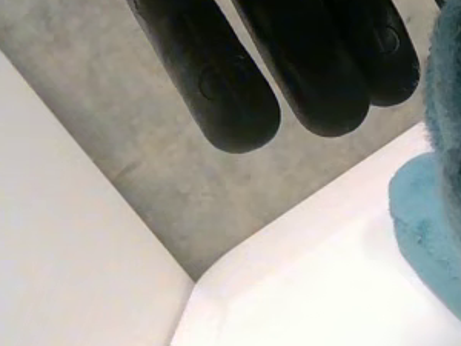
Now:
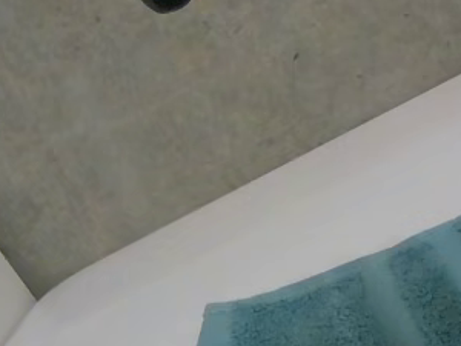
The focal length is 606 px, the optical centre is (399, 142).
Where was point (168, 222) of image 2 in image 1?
[303, 198]
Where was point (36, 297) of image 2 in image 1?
[193, 279]
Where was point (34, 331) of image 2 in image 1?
[202, 308]
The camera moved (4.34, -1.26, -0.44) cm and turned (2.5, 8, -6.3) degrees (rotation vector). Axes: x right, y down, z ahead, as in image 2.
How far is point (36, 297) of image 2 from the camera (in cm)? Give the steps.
In image 1: (193, 279)
Lens distortion: too large to triangulate
Depth by eye ≈ 62.7 cm
